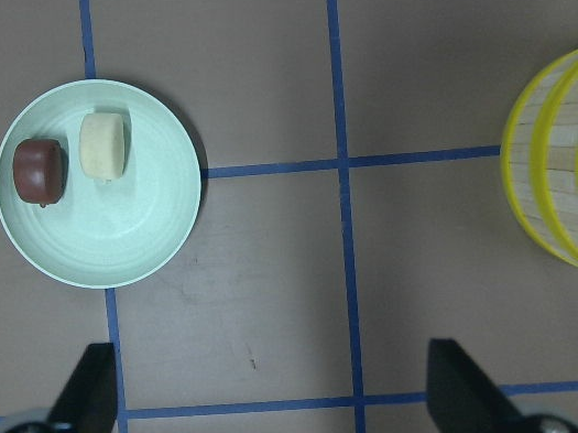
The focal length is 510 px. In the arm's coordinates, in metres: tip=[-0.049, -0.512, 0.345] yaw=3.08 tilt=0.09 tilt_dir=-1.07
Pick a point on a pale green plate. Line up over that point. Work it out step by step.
Pale green plate: pixel (127, 235)
Going straight down, the gripper lands at: (257, 216)
Gap right in the picture ~ -0.131 m
Gap up in the picture ~ -0.018 m
Picture right, in the arm's axes = (cos(yaw), sin(yaw)) = (cos(3.08), sin(3.08)) = (-0.998, 0.062)
Picture up, in the arm's axes = (-sin(yaw), cos(yaw)) = (-0.062, -0.998)
Move = gap right * picture right + gap up * picture up = -0.131 * (-0.998, 0.062) + (-0.018) * (-0.062, -0.998) = (0.132, 0.010) m
Goal = tip + move = (-0.049, -0.512) + (0.132, 0.010) = (0.083, -0.502) m
Distance to move = sqrt(0.132**2 + 0.010**2) = 0.132 m
Lined up already (within 0.02 m)? 0.132 >= 0.02, so no
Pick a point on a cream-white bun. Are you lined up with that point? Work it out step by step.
Cream-white bun: pixel (102, 147)
Going straight down, the gripper lands at: (257, 216)
Gap right in the picture ~ -0.142 m
Gap up in the picture ~ 0.069 m
Picture right, in the arm's axes = (cos(yaw), sin(yaw)) = (cos(3.08), sin(3.08)) = (-0.998, 0.062)
Picture up, in the arm's axes = (-sin(yaw), cos(yaw)) = (-0.062, -0.998)
Move = gap right * picture right + gap up * picture up = -0.142 * (-0.998, 0.062) + 0.069 * (-0.062, -0.998) = (0.137, -0.078) m
Goal = tip + move = (-0.049, -0.512) + (0.137, -0.078) = (0.088, -0.590) m
Distance to move = sqrt(0.137**2 + (-0.078)**2) = 0.158 m
Lined up (within 0.02 m)? 0.158 >= 0.02, so no
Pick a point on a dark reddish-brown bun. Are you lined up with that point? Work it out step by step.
Dark reddish-brown bun: pixel (39, 172)
Going straight down, the gripper lands at: (257, 216)
Gap right in the picture ~ -0.203 m
Gap up in the picture ~ 0.047 m
Picture right, in the arm's axes = (cos(yaw), sin(yaw)) = (cos(3.08), sin(3.08)) = (-0.998, 0.062)
Picture up, in the arm's axes = (-sin(yaw), cos(yaw)) = (-0.062, -0.998)
Move = gap right * picture right + gap up * picture up = -0.203 * (-0.998, 0.062) + 0.047 * (-0.062, -0.998) = (0.200, -0.059) m
Goal = tip + move = (-0.049, -0.512) + (0.200, -0.059) = (0.151, -0.571) m
Distance to move = sqrt(0.200**2 + (-0.059)**2) = 0.209 m
Lined up (within 0.02 m)? 0.209 >= 0.02, so no
